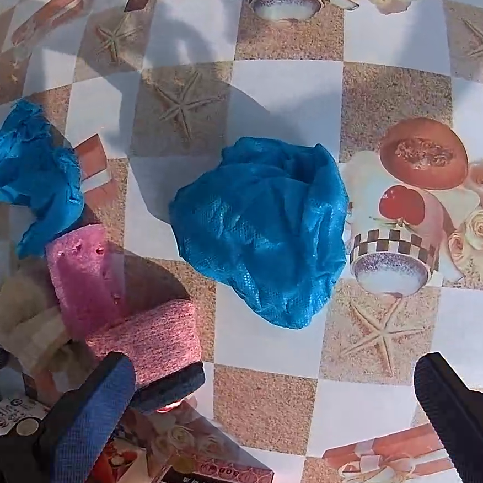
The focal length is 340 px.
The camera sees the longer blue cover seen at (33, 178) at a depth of 7.2 inches.
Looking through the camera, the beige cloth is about 7.1 inches away.
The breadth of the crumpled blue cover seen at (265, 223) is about 3.0 inches.
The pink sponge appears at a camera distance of 7.6 inches.
